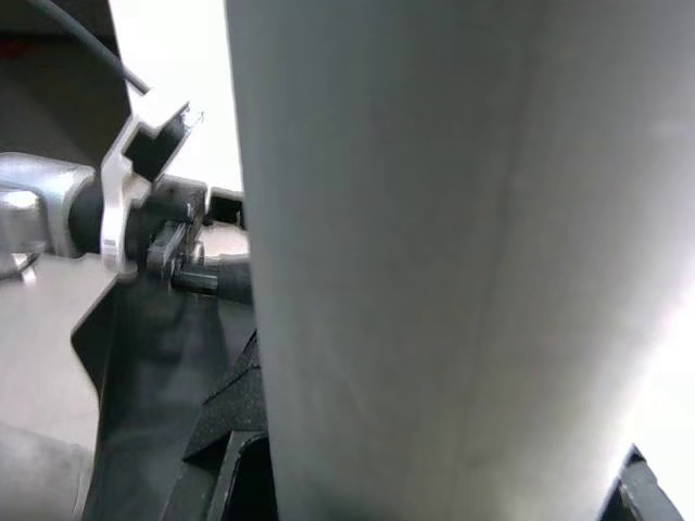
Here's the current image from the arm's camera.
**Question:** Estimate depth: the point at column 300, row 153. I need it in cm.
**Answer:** 4.6

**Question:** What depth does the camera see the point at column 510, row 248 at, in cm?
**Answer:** 4.3

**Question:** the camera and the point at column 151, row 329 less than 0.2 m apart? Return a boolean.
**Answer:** false

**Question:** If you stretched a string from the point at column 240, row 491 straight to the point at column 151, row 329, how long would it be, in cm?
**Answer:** 25.7

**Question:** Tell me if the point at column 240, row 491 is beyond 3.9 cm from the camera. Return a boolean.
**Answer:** true

